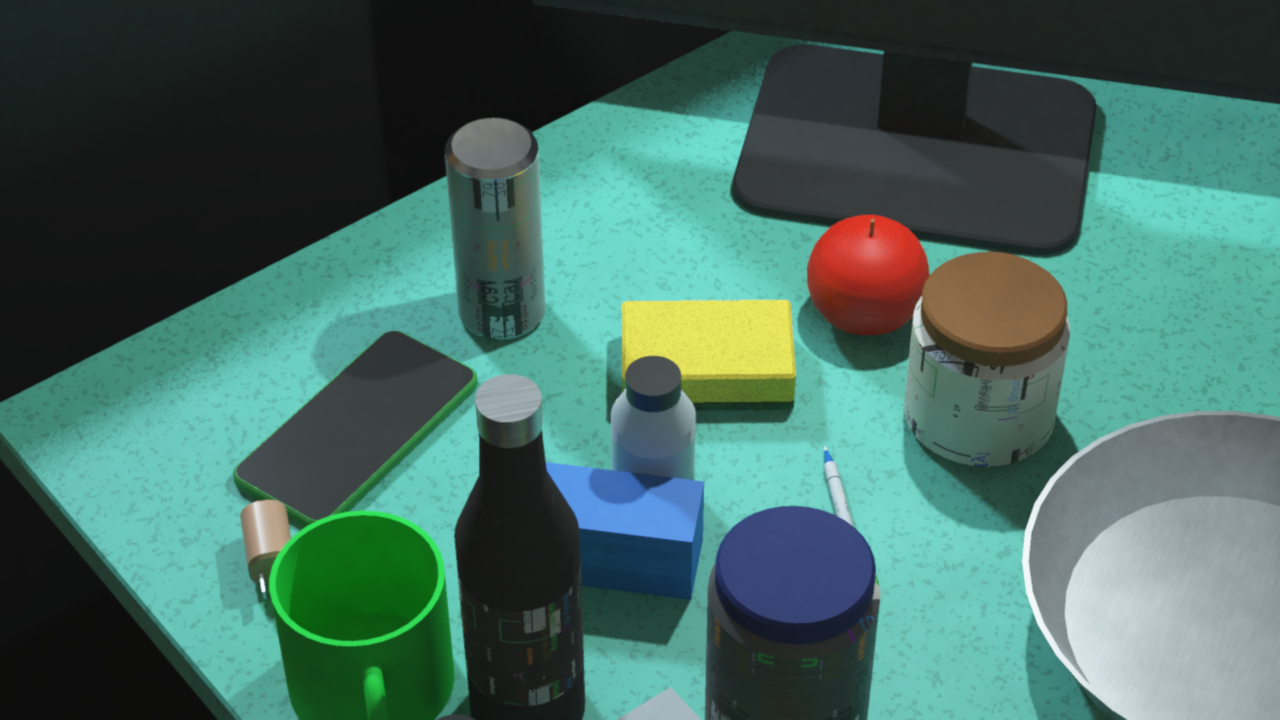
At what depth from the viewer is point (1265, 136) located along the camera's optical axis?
155.7 cm

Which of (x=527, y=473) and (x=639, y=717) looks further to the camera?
(x=639, y=717)

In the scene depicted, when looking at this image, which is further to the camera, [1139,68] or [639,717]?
[1139,68]

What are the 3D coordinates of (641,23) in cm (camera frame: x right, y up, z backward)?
(0.1, 25.2, -178.0)

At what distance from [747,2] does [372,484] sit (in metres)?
0.395

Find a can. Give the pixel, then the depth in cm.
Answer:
[496,227], 135.8 cm

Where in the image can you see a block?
(635, 529)

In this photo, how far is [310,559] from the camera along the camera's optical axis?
122.6cm

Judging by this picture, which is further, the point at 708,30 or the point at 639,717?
the point at 708,30

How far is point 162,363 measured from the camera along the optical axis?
141.5cm

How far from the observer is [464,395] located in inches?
54.68

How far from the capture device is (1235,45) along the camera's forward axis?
1.431 metres

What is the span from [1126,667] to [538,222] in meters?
0.417

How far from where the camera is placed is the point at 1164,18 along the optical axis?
1429mm

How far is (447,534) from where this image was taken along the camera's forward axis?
4.332 feet

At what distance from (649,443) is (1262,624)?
0.340 m

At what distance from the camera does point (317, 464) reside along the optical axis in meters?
1.346

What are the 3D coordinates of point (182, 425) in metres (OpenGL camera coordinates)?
(-0.265, -0.038, -1.379)

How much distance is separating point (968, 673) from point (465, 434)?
1.060 feet
